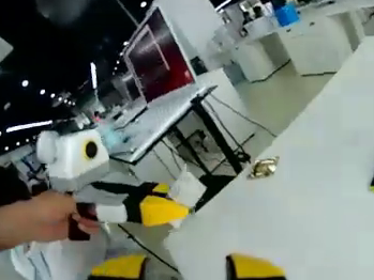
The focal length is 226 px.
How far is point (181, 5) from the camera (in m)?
3.987
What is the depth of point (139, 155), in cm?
44.9
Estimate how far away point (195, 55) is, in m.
4.459
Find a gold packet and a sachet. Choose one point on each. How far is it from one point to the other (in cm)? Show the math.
Gold packet: at (261, 167), depth ≈ 46.2 cm
Sachet: at (187, 189), depth ≈ 21.9 cm
Gap across the image ≈ 16.1 cm
Depth gap = 46.2 - 21.9 = 24.3 cm
Total distance = √(gap across the image² + depth gap²) = √(16.1² + 24.3²) = 29.1 cm
